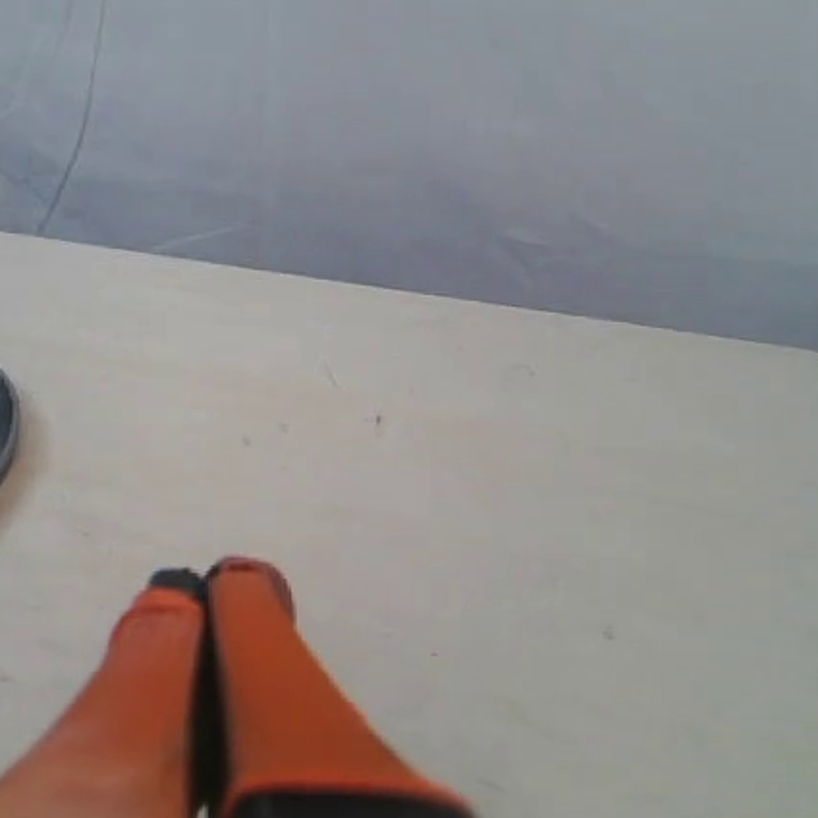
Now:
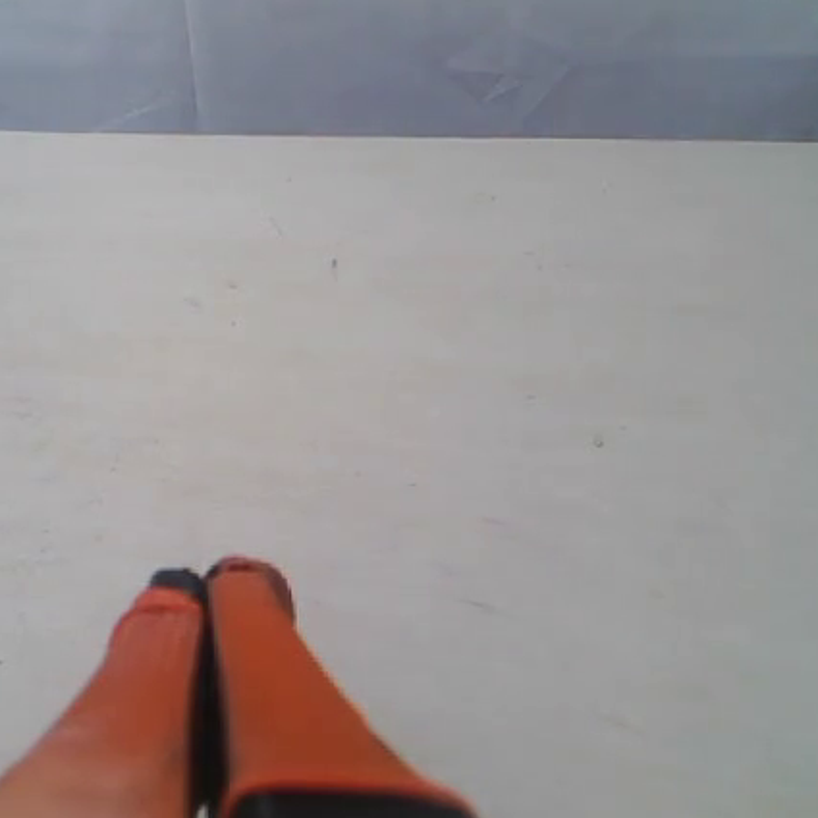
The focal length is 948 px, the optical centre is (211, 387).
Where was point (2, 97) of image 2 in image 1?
[84, 204]
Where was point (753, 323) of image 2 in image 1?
[763, 532]
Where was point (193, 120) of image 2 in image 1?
[259, 247]
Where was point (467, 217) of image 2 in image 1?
[507, 388]
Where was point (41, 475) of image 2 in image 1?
[97, 597]
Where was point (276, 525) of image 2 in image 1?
hidden
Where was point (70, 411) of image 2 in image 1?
[128, 536]
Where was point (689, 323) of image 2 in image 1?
[704, 524]
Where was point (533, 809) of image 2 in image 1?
out of view
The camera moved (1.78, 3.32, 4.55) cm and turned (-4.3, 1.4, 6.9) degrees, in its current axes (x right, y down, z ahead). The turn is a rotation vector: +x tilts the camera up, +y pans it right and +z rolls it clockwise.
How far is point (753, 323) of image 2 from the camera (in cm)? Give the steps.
In image 1: (763, 532)
Lens distortion: small
Corrected for the turn = (763, 532) rotated by (4.3, -1.4, -6.9) degrees = (738, 394)
Shift in y = 394 - 323 = 71 px
Pixels from centre = 394 - 387 = 7 px
Depth = (focal length · move down - pixels from centre · move ahead) / shift = (948 · 3.32 - 7 · 4.55) / 71 = (3147.36 - 31.85) / 71 = 3115.51 / 71 = 43.9 cm
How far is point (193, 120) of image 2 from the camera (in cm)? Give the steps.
In image 1: (259, 247)
Lens distortion: small
Corrected for the turn = (259, 247) rotated by (4.3, -1.4, -6.9) degrees = (215, 170)
Shift in y = 170 - 120 = 50 px
Pixels from centre = 170 - 387 = -217 px
Depth = (focal length · move down - pixels from centre · move ahead) / shift = (948 · 3.32 - (-217) · 4.55) / 50 = (3147.36 - (-987.35)) / 50 = 4134.71 / 50 = 82.7 cm
